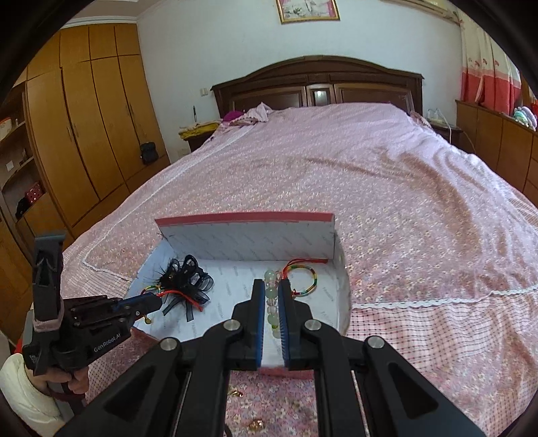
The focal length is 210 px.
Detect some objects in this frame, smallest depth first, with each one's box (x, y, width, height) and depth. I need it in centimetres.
- black ribbon bow: [157, 254, 57, 68], 25.9 cm
- white cardboard box: [126, 212, 224, 155], 30.4 cm
- wooden headboard: [211, 56, 212, 61], 147.1 cm
- yellow cloth: [179, 121, 41, 20], 169.2 cm
- black bag: [140, 142, 19, 23], 193.2 cm

